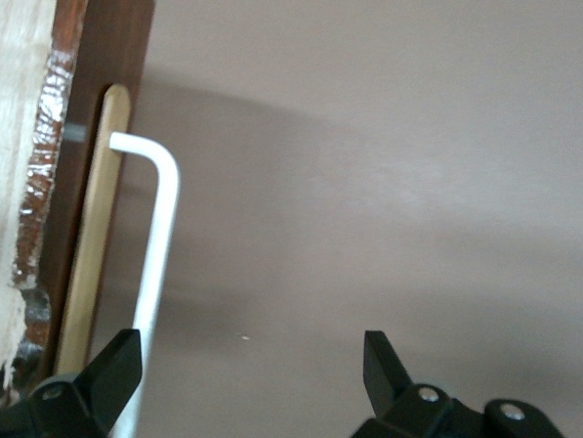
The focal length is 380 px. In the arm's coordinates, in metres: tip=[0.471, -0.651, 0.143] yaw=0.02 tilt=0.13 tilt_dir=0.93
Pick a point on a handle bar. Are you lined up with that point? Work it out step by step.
Handle bar: pixel (156, 233)
Spot straight below the gripper: (249, 285)
Error right in the picture ≈ -0.041 m
Error up in the picture ≈ 0.052 m
Picture right, in the arm's axes = (cos(yaw), sin(yaw)) = (cos(0.02), sin(0.02)) = (1.000, 0.020)
Picture up, in the arm's axes = (-sin(yaw), cos(yaw)) = (-0.020, 1.000)
Move = error right × picture right + error up × picture up = -0.041 × (1.000, 0.020) + 0.052 × (-0.020, 1.000) = (-0.042, 0.051) m
New position = tip + move = (0.471, -0.651) + (-0.042, 0.051) = (0.429, -0.600) m
Length of the move = √((-0.042)² + 0.051²) = 0.066 m
Lined up (within 0.02 m)? 0.066 ≥ 0.02, so no
